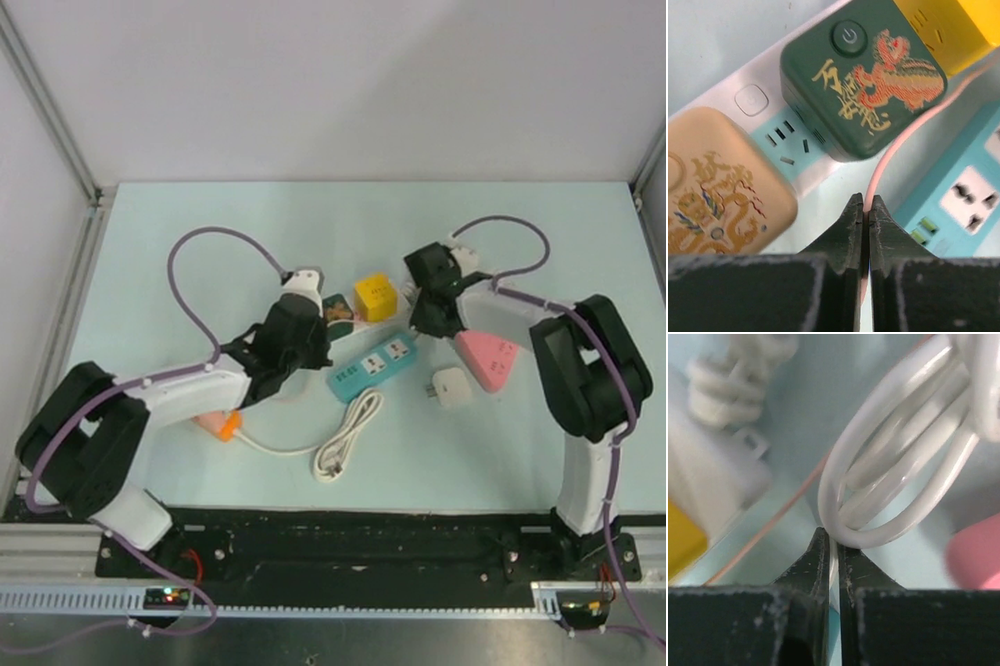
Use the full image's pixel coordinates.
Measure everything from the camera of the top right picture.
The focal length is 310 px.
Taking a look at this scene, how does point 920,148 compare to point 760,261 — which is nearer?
point 760,261

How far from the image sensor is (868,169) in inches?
8.38

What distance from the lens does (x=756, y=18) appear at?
8.17 inches

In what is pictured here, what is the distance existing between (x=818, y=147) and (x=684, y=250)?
0.292ft

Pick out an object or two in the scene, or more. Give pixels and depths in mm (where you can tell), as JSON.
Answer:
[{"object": "green cube", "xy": [865, 71], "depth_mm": 124}, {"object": "white power strip", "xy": [729, 100], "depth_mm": 176}, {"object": "teal power strip", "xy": [988, 179], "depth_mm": 192}, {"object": "beige cube", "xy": [686, 190], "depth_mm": 114}, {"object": "thin pink cable", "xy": [896, 144]}]

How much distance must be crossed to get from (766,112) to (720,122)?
62 millimetres

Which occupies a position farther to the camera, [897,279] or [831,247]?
[831,247]

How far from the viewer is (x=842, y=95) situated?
0.402 ft

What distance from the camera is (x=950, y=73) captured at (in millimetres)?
173

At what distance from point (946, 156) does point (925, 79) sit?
96mm

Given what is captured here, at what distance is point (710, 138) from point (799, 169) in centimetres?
6.8

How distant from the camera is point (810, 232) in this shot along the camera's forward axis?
20.6cm

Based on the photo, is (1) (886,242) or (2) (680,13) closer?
(1) (886,242)

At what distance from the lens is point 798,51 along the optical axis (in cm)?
12.2

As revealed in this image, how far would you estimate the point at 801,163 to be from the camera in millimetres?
178

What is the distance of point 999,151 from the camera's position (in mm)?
194

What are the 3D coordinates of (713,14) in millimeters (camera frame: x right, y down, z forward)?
(-76, -96, 204)

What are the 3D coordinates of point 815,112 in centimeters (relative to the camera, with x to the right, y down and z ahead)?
(-0.7, -2.2, 12.6)
